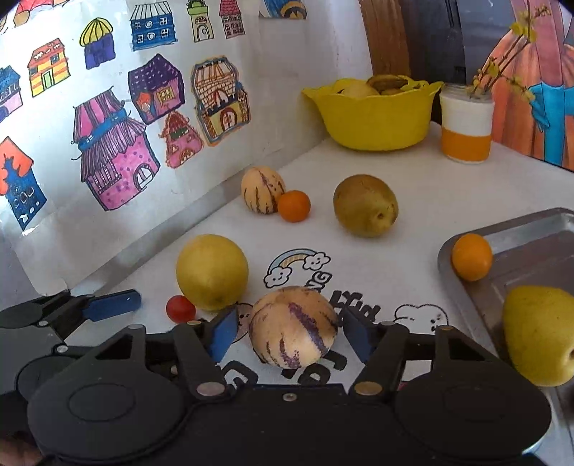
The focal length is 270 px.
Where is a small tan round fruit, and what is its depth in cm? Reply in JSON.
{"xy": [365, 204], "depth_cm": 20.6}
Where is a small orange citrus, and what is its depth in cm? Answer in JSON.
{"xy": [471, 256], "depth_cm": 15.7}
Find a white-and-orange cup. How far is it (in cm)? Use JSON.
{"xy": [467, 117], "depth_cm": 26.1}
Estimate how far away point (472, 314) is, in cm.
13.8
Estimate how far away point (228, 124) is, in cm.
29.2
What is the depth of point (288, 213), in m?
0.267
